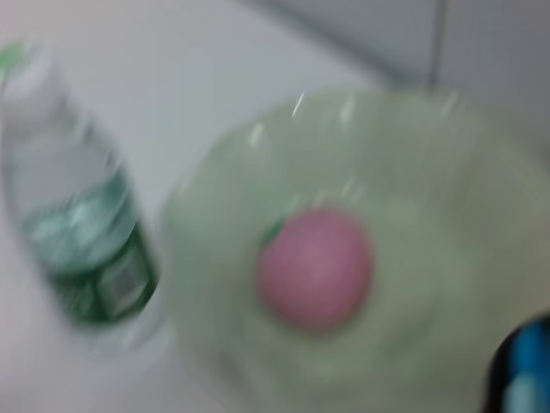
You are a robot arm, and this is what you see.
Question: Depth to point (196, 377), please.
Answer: 40.0 centimeters

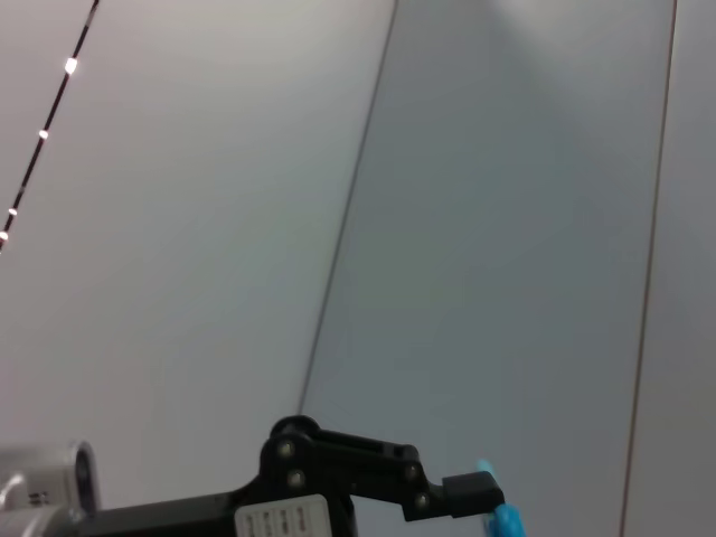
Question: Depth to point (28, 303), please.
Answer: 64.1 centimeters

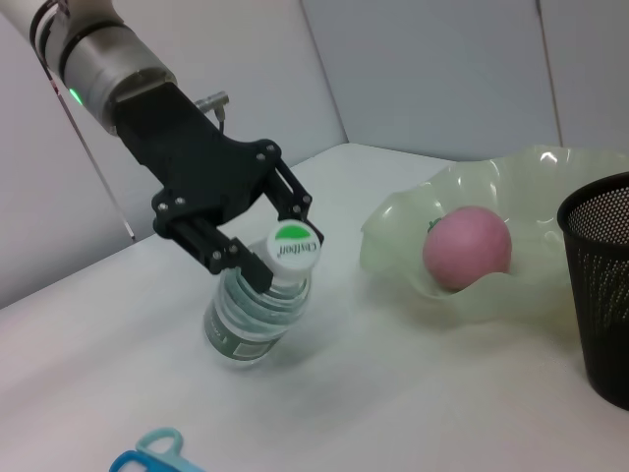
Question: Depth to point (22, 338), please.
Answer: 64.9 centimeters

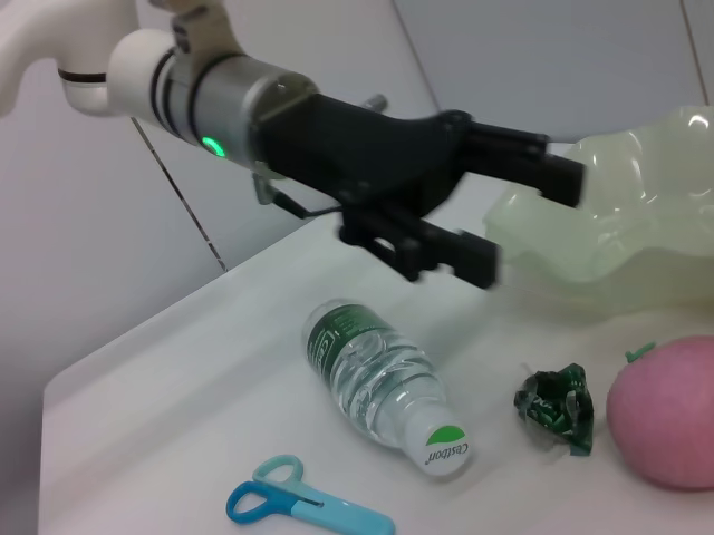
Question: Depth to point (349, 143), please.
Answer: 32.5 centimeters

